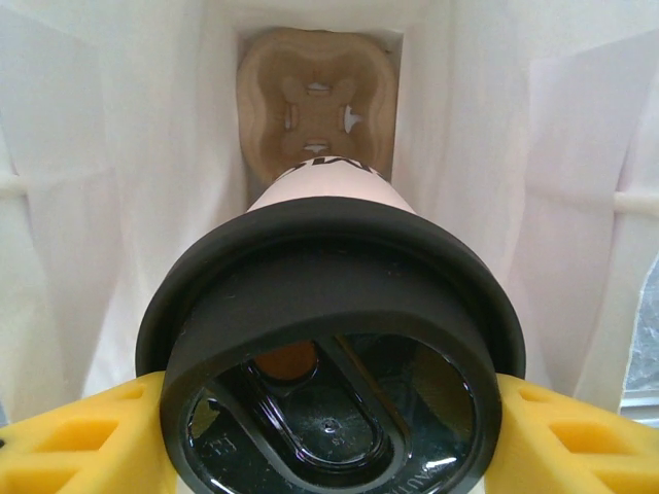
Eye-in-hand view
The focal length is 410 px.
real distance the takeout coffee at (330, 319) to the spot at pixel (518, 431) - 4.1 cm
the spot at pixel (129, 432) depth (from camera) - 6.8 cm
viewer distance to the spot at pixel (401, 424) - 8.2 cm
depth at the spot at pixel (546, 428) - 6.7 cm
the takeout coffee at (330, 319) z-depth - 6.5 cm
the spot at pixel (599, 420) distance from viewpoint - 7.1 cm
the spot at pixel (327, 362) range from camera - 7.8 cm
